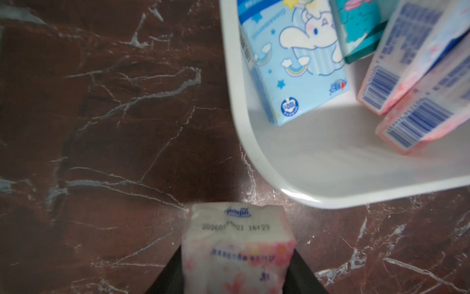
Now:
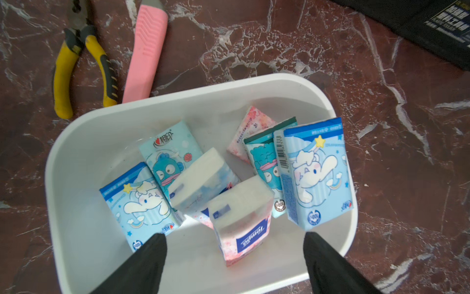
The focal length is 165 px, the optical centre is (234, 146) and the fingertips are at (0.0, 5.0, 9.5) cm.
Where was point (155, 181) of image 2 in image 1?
[330, 1]
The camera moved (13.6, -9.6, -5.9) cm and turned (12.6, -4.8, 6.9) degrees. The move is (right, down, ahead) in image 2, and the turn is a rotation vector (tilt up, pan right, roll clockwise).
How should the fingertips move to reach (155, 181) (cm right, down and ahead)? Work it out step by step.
Match in image 1: (330, 1)
Lens distortion: small
Corrected for the turn = (330, 1) rotated by (-12.6, 4.8, -6.9) degrees = (318, 42)
Shift in x = 318 - 155 = 163 px
Pixels from centre = 318 - 234 = 84 px
Depth = (focal length * move right - pixels from centre * move ahead) / shift = (165 * 13.6 - 84 * (-5.9)) / 163 = (2244 - (-495.6)) / 163 = 2739.6 / 163 = 16.8 cm
Right of the camera ~ -8.1 cm
Down from the camera ~ 3.4 cm
From the fingertips = (right, down, depth) - fingertips = (-8.1, 3.4, 16.8) - (0.0, 5.0, 9.5) = (-8.1, -1.6, 7.3) cm
Would closing now pinch that exact spot? no
